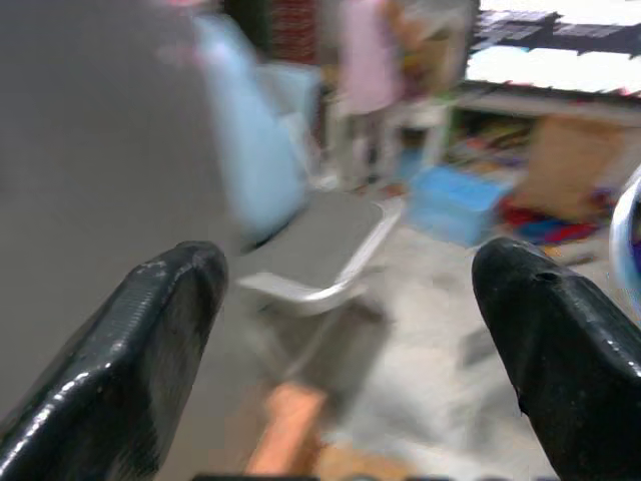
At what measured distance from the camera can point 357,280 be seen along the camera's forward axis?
78.6 centimetres

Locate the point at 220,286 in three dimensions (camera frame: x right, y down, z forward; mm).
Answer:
(-25, 12, 98)

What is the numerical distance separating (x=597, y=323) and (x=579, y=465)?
24mm

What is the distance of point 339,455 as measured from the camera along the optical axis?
86.9 centimetres

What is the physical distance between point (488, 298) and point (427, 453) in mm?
916

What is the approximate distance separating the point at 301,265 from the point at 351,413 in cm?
40.9

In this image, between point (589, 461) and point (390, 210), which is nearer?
point (589, 461)

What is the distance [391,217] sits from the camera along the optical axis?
2.977 feet

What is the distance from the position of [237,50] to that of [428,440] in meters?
0.930

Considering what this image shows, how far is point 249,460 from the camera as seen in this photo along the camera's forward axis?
71.5cm

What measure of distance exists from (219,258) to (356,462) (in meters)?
0.892

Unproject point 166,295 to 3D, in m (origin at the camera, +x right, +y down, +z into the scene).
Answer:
(-0.027, 0.010, 0.070)

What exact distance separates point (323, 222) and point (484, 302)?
2.618ft

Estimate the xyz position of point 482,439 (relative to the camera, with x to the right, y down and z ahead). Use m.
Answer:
(0.349, 0.449, 0.902)

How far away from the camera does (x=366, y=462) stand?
2.781 ft

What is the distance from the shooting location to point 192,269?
8.1 centimetres

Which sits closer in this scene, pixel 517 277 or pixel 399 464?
pixel 517 277

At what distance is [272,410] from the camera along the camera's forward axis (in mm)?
788

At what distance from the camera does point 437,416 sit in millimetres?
948

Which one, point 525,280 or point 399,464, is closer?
point 525,280

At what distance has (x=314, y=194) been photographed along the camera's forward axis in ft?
3.227
